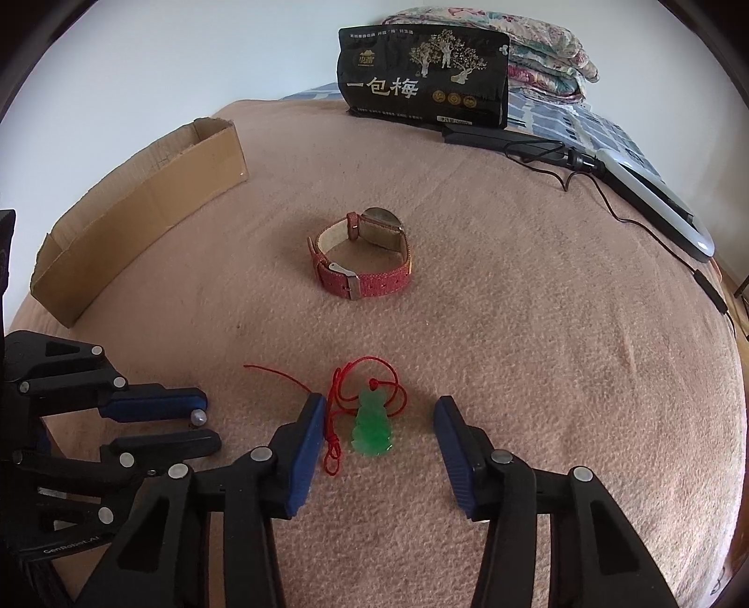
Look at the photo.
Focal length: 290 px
**Question:** Suppose the picture is shown in a mirror. Does the cardboard box at pixel (x=193, y=163) then appear on the right?
**Answer:** yes

**Question:** With col = 1 - int(2 * x / width), which index would the cardboard box at pixel (x=193, y=163) get, column 1 or column 0?
**Answer:** column 1

**Question:** Does reaching the red-strapped watch with the camera take a longer move than reaching the green jade pendant?
**Answer:** yes

